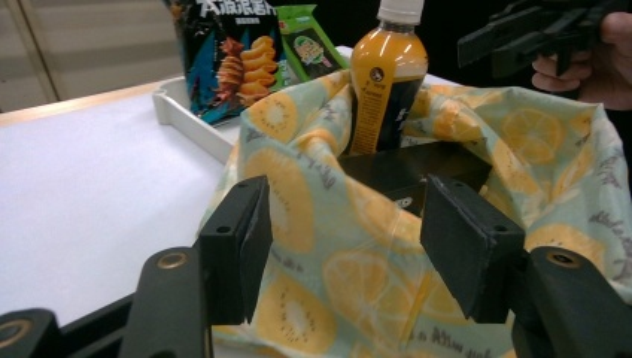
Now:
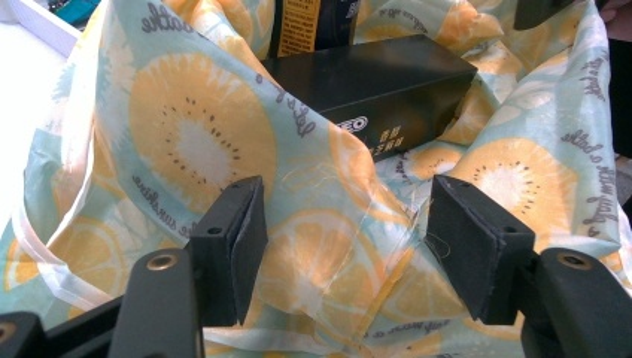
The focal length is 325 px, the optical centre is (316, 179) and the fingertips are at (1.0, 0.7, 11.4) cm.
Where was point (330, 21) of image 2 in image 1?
[387, 132]
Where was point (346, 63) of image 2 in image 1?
[396, 161]
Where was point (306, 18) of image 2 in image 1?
[371, 131]
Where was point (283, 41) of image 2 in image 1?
[355, 143]
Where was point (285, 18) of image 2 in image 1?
[357, 130]
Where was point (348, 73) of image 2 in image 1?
[397, 168]
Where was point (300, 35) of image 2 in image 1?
[366, 140]
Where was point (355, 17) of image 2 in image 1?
[403, 129]
